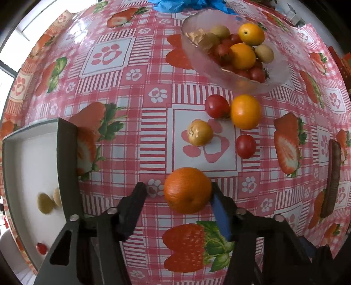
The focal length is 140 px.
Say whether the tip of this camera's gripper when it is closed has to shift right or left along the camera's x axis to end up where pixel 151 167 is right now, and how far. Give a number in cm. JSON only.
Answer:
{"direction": "left", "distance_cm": 2.4}

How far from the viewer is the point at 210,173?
13.1cm

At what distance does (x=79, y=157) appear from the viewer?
0.415 feet

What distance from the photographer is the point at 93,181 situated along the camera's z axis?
0.410ft

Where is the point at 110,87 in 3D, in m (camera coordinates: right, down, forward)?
(-0.079, -0.074, 0.134)

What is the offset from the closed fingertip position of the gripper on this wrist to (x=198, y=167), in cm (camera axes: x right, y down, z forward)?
(2.2, -1.7, 0.0)

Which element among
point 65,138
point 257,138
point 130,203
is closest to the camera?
point 130,203

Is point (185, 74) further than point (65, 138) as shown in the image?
Yes

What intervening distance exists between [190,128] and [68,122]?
0.13m

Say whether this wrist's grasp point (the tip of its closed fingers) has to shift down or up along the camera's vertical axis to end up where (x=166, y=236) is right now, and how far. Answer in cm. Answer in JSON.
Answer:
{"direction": "down", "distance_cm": 5.8}

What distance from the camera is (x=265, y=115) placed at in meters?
0.14

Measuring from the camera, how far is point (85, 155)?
0.13 meters

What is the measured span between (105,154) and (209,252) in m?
0.16

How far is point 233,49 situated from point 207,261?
0.810 feet

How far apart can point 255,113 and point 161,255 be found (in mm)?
179

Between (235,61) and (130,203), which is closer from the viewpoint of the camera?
(130,203)

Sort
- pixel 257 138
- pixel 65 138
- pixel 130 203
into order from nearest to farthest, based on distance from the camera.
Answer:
pixel 130 203, pixel 65 138, pixel 257 138

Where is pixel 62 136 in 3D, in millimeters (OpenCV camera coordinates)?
(-115, -14, 99)

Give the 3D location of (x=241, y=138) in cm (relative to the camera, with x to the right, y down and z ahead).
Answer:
(6.2, -1.1, 12.1)

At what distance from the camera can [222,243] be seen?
0.12 metres

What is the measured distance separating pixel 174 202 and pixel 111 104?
12.0 cm

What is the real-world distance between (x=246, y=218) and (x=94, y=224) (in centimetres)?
9.2

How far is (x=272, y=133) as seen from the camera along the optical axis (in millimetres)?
137

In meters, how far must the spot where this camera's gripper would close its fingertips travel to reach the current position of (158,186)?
0.02

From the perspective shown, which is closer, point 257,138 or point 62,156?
point 62,156

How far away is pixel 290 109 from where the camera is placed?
14.1 centimetres

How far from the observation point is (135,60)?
0.454 ft
